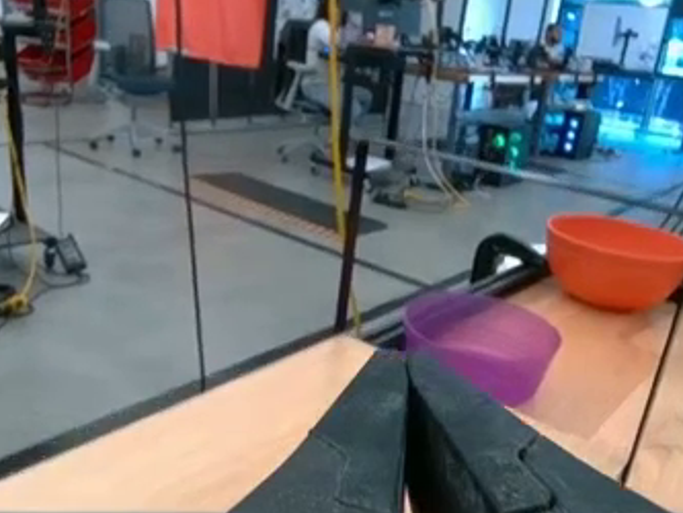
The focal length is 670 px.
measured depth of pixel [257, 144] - 16.5 feet
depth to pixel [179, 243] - 10.1 feet
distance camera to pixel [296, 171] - 14.6 feet
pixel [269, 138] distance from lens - 17.1 feet
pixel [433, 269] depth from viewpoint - 10.1 feet
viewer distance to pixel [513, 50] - 15.2 feet
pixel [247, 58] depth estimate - 16.8 feet
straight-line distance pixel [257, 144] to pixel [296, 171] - 2.3 feet
